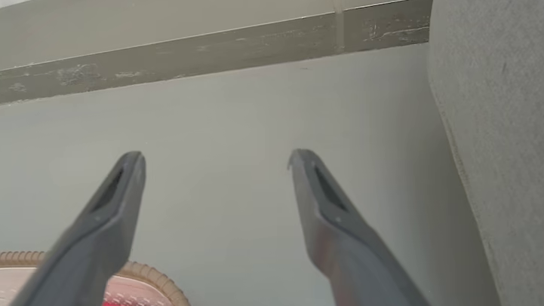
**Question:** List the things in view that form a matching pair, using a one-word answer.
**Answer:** Fingers

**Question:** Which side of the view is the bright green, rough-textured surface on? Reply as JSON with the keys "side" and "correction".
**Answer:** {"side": "right", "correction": "The rough-textured surface is grey, not bright green."}

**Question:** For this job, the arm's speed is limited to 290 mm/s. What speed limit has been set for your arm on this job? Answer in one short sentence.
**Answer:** My arm's speed limit is 290 mm/s.

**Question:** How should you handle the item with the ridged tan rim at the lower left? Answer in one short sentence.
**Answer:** Grip it gently by its rim and keep it level in case there is something inside.

**Question:** the depth at the spot at pixel (60, 53) in inches?
**Answer:** Seen from the camera, the spot at pixel (60, 53) lies at a depth of 21.7 inches.

**Question:** I need to know which of the point near (175, 52) and the spot at pixel (339, 149) is farther from the camera.
**Answer:** Ranking the point near (175, 52) and the spot at pixel (339, 149) by depth, the farther comes out as the point near (175, 52).

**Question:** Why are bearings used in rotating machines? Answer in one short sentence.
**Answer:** Bearings support moving parts and reduce friction so they turn smoothly.

